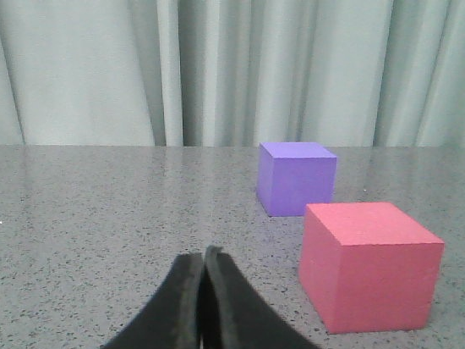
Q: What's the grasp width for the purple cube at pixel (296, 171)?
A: Best guess: 7.8 cm.
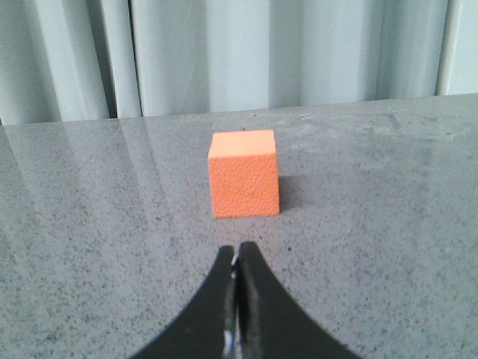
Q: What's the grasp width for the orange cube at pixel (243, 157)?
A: Best guess: 5.9 cm.
